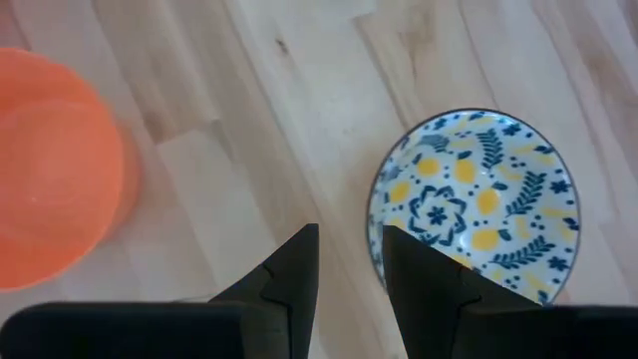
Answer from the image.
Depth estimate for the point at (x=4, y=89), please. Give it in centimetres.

About 17.3 centimetres from the camera.

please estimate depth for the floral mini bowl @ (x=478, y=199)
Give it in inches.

It's about 8.4 inches away.

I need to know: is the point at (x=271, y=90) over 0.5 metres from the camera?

no

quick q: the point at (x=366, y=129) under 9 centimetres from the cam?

no

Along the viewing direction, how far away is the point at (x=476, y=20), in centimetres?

It's about 23.3 centimetres away.

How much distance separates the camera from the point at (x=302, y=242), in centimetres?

Roughly 8.9 centimetres.

